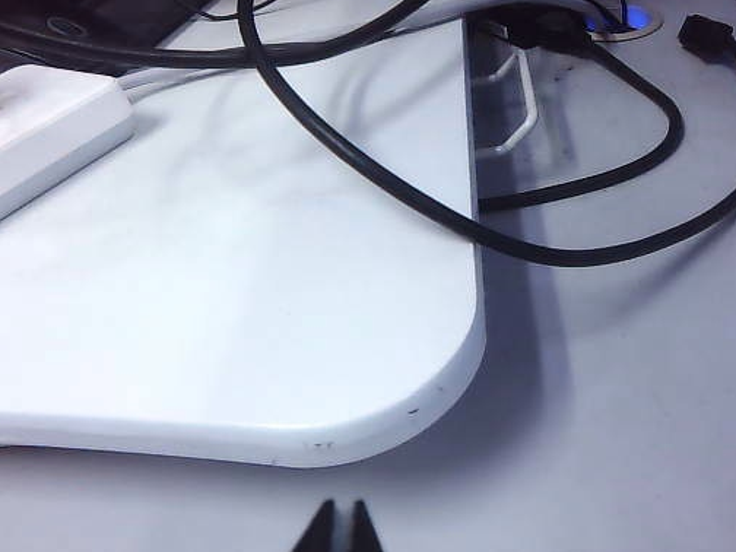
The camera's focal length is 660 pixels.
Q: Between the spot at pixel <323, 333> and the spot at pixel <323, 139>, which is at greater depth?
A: the spot at pixel <323, 139>
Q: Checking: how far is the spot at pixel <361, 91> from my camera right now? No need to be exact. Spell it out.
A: three hundred twenty-nine millimetres
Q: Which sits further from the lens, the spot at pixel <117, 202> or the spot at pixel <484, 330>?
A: the spot at pixel <117, 202>
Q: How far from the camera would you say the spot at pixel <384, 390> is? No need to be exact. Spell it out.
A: one hundred eighty-five millimetres
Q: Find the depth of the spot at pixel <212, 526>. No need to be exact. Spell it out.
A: two hundred twenty millimetres
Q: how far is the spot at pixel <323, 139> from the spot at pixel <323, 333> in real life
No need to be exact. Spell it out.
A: seventy-four millimetres
